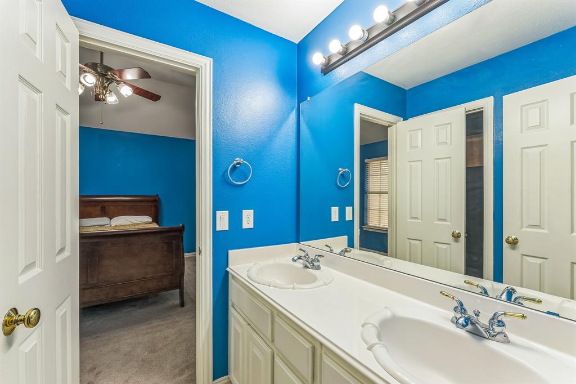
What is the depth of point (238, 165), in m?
1.52
